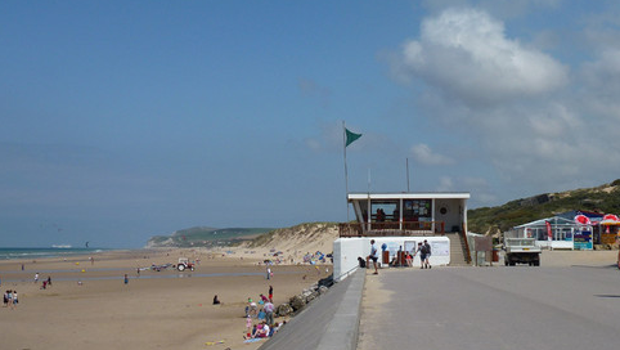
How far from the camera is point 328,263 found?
7538 centimetres

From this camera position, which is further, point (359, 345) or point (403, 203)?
point (403, 203)

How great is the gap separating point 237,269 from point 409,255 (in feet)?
131

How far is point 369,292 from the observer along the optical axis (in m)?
16.7

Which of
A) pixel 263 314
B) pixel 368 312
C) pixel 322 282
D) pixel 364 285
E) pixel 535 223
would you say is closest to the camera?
pixel 368 312

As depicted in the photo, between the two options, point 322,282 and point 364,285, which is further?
point 322,282

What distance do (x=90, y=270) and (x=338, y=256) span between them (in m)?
51.6

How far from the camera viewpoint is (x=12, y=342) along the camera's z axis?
23.0 meters

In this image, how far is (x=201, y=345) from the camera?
21.5 meters

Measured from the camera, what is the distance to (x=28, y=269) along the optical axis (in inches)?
2936

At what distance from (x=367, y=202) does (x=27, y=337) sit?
18.9 meters

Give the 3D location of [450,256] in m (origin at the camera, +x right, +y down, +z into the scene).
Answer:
(7.32, 4.26, 33.32)

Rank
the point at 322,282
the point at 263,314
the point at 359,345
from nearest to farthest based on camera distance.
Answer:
the point at 359,345 → the point at 263,314 → the point at 322,282

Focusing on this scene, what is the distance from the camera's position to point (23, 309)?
34064 millimetres

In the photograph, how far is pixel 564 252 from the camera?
46209mm

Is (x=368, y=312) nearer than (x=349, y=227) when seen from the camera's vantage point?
Yes

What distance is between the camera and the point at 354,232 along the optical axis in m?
34.2

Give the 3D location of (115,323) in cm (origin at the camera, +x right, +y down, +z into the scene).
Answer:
(-856, 653, 2759)

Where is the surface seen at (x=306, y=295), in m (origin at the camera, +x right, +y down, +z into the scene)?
(-0.14, 5.33, 28.14)

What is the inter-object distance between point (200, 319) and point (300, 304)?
185 inches

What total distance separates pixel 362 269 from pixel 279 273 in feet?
114

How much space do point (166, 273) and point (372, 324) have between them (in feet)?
188

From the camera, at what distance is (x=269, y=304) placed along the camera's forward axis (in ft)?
81.1
